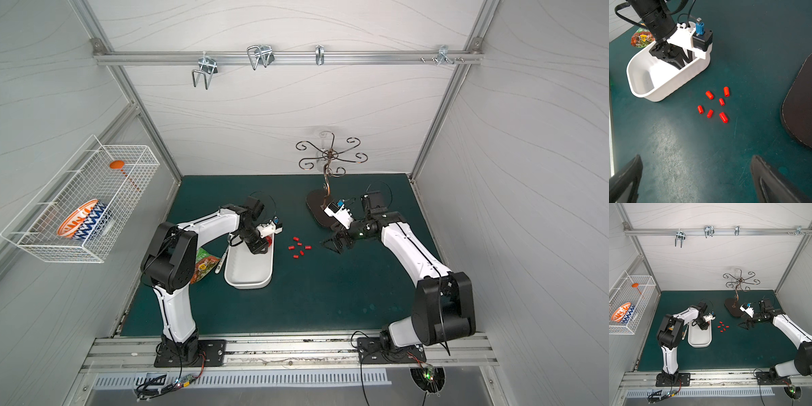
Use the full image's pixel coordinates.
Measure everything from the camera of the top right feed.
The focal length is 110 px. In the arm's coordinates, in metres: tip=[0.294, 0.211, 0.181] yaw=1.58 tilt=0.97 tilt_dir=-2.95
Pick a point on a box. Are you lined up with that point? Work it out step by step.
Box: at (652, 82)
Going straight down, the gripper lands at: (714, 164)
Error right in the picture ~ -0.196 m
Error up in the picture ~ 0.230 m
Picture right, in the arm's axes = (cos(yaw), sin(yaw)) = (cos(1.58), sin(1.58)) = (-0.009, 1.000)
Picture up, in the arm's axes = (-sin(yaw), cos(yaw)) = (-1.000, -0.009)
Move = error right * picture right + error up * picture up = -0.196 * (-0.009, 1.000) + 0.230 * (-1.000, -0.009) = (-0.228, -0.198) m
New position = tip + move = (0.294, 0.211) + (-0.228, -0.198) = (0.066, 0.013) m
Length of the move = sqrt((-0.228)**2 + (-0.198)**2) = 0.302 m
Lined up (within 0.02 m)? 0.302 >= 0.02, so no
